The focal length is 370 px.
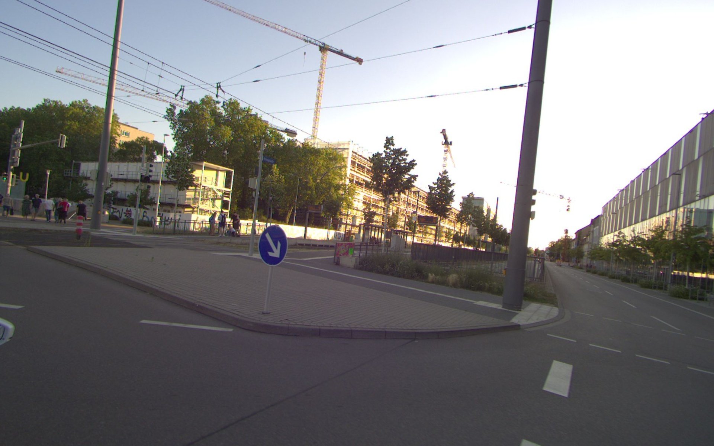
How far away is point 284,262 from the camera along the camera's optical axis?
5.38 m

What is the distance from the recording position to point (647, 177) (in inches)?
2297

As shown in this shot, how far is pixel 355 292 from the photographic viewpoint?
8434 mm

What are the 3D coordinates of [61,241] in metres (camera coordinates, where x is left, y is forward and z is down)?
(10.07, 12.41, 0.29)

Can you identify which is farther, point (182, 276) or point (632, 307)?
point (632, 307)

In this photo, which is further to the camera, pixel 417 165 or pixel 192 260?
pixel 417 165

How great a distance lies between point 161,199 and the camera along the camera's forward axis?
50.8 metres

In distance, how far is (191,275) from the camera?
796cm

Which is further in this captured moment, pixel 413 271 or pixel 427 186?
pixel 427 186

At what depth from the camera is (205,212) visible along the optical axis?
2014 inches

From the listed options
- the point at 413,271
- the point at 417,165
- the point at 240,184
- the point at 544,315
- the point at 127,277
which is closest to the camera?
the point at 127,277

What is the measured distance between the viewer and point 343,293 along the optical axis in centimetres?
809

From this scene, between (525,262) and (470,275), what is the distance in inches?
185

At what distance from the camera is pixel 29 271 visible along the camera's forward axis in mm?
6857

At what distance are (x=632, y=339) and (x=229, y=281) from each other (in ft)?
28.9

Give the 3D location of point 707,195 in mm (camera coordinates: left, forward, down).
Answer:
(-33936, 35731, -3500)

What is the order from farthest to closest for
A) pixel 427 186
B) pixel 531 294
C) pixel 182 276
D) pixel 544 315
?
pixel 427 186 > pixel 531 294 > pixel 544 315 > pixel 182 276

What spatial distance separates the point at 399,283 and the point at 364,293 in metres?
3.94

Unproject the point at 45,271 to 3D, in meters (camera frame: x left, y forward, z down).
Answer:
(5.96, 6.98, 0.71)

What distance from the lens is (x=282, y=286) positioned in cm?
796

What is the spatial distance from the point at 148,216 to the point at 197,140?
15424mm

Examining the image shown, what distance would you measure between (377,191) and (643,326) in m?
11.0

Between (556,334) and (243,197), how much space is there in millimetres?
69795
